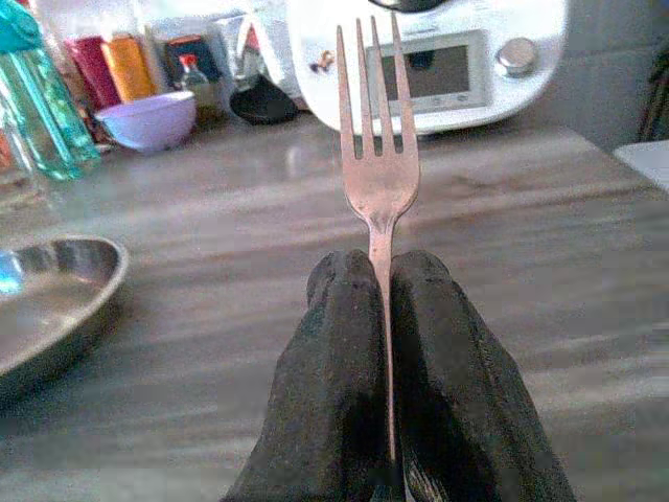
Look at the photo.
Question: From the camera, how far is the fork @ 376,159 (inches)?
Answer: 4.9

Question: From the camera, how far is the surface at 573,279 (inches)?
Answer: 8.3

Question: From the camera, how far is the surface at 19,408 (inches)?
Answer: 7.5

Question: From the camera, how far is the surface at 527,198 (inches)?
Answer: 11.7

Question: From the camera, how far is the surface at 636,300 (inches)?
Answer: 7.5

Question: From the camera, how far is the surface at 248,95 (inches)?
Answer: 25.2

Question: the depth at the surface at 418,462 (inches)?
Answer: 2.6

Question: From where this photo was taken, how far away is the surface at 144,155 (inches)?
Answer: 23.6

